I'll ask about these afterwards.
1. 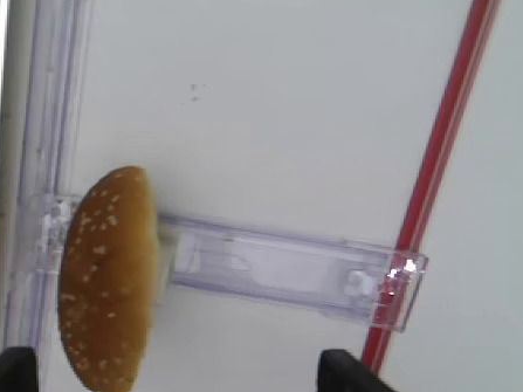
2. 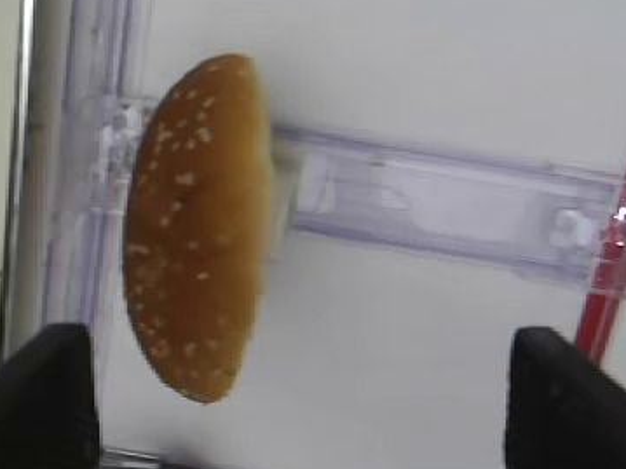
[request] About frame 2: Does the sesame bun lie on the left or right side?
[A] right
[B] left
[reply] [B] left
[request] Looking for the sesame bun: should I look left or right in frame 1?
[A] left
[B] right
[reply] [A] left
